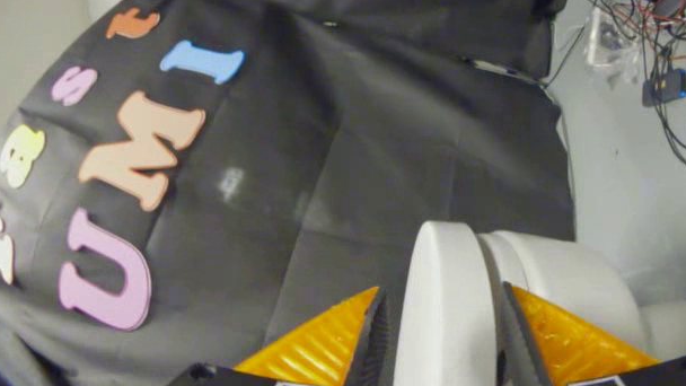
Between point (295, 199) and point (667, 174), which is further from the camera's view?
point (295, 199)

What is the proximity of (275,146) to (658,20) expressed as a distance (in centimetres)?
100.1

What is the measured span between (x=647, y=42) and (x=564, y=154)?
0.512 metres

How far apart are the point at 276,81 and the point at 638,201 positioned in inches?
41.49

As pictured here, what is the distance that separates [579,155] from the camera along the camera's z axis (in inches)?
34.59

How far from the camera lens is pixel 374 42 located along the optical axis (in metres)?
1.173

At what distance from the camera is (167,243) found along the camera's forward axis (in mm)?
838

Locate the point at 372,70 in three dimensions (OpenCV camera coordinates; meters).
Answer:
(0.082, -0.445, 1.121)

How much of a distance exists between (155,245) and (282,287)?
341mm

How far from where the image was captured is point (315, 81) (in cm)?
112.0

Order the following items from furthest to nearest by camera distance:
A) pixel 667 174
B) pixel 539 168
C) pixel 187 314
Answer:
pixel 539 168 > pixel 187 314 > pixel 667 174

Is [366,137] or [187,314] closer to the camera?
[187,314]

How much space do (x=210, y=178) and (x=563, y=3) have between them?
128.4 cm

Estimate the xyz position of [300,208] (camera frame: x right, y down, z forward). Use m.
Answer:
(-0.106, 0.044, 0.915)

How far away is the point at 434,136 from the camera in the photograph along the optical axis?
1.021 metres

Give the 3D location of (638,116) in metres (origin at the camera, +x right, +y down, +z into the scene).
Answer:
(0.622, -0.176, 0.590)

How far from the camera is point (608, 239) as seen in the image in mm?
674

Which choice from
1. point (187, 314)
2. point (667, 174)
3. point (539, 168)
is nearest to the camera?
point (667, 174)

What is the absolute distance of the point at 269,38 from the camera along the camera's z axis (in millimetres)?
1195

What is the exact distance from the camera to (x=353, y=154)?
0.996 metres

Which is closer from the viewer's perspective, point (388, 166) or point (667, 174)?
point (667, 174)

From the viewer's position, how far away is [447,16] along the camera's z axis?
1.077 meters

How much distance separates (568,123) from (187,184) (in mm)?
1129
